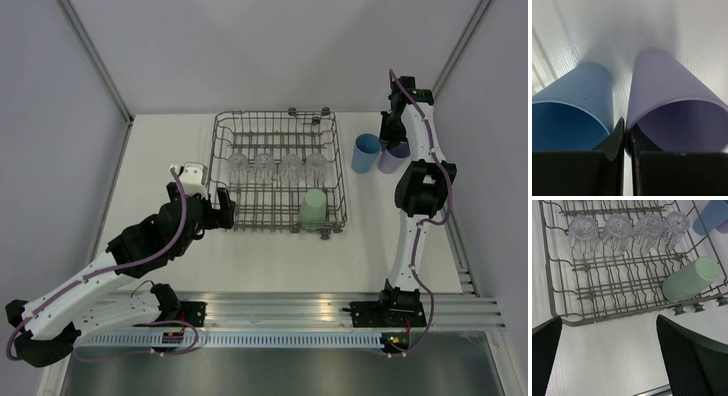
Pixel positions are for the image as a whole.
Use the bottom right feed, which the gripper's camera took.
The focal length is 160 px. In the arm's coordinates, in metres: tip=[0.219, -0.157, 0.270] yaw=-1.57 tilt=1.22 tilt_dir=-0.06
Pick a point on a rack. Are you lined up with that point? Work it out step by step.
Rack: at (549, 294)
Where the gripper would land if lowered straight down: (591, 340)
Offset right in the image ~ -0.090 m
Offset up in the image ~ 0.080 m
Image right, in the arm's axes = (cos(yaw), sin(yaw)) = (cos(-1.57), sin(-1.57)) = (0.001, -1.000)
Image up, in the arm's axes = (-sin(yaw), cos(yaw)) = (1.000, 0.001)
Move = offset right * image right + offset up * image up = -0.090 * (0.001, -1.000) + 0.080 * (1.000, 0.001) = (0.080, 0.090) m
New position = tip + move = (0.219, -0.157) + (0.080, 0.090) = (0.299, -0.067) m
Distance to move = sqrt(0.080**2 + 0.090**2) = 0.120 m
Lined up (within 0.02 m)? 0.120 >= 0.02, so no
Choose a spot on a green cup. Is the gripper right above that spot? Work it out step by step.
Green cup: at (691, 279)
Where the gripper would land if lowered straight down: (591, 340)
Offset right in the image ~ 0.207 m
Offset up in the image ~ 0.120 m
Image right, in the arm's axes = (cos(yaw), sin(yaw)) = (cos(-1.57), sin(-1.57)) = (0.001, -1.000)
Image up, in the arm's axes = (-sin(yaw), cos(yaw)) = (1.000, 0.001)
Move = offset right * image right + offset up * image up = 0.207 * (0.001, -1.000) + 0.120 * (1.000, 0.001) = (0.120, -0.207) m
New position = tip + move = (0.219, -0.157) + (0.120, -0.207) = (0.339, -0.364) m
Distance to move = sqrt(0.120**2 + (-0.207)**2) = 0.239 m
Lined up (within 0.02 m)? 0.239 >= 0.02, so no
